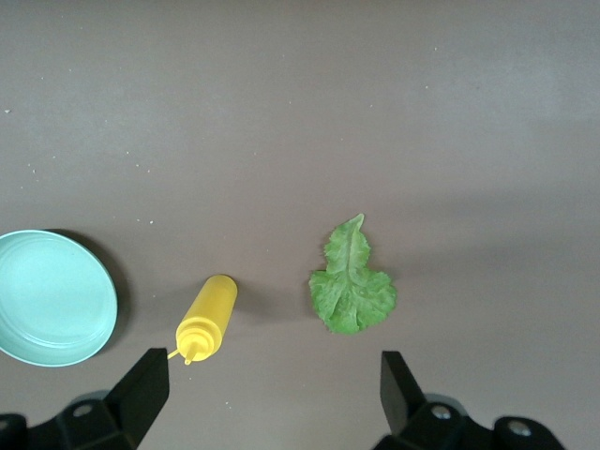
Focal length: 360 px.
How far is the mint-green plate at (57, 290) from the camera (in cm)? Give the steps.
Physical span ≈ 18.8 cm
Opposite edges: (58, 234), (58, 366)
Span in the image = 366 − 234 = 132 px
Depth = focal length × physical span / span in the image = 360 × 18.8 / 132 = 51.3 cm
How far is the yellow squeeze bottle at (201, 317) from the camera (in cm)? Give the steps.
Physical span ≈ 4.4 cm
Opposite edges: (187, 313), (226, 326)
Span in the image = √((226 − 187)² + (326 − 313)²) = 41 px
Depth = focal length × physical span / span in the image = 360 × 4.4 / 41 = 38.6 cm
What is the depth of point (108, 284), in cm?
49.4
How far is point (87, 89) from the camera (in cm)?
45.2
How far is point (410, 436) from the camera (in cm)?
9.3
